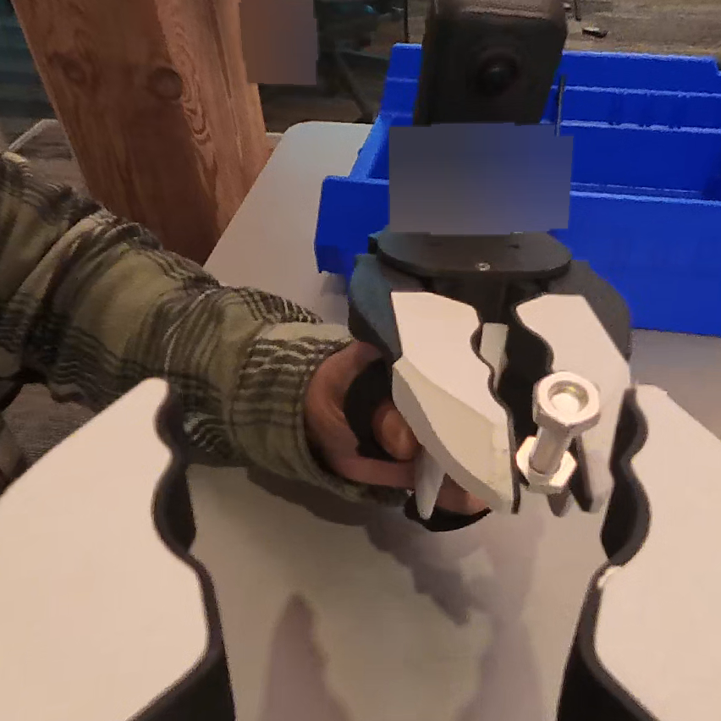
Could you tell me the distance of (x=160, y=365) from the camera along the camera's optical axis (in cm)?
38.1

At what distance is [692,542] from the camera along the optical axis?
8.3 cm

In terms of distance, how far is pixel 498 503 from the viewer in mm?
162

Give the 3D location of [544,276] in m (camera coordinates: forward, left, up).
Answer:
(0.241, -0.066, 0.028)

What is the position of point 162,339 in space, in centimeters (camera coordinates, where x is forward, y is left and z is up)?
(38.2, 10.7, 0.8)

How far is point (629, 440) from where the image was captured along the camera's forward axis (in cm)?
11.3

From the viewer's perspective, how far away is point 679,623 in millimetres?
71

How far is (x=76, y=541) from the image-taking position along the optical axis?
86 mm

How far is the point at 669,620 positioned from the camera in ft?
0.235

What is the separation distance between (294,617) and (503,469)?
19.9 centimetres

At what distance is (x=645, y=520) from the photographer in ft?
0.286
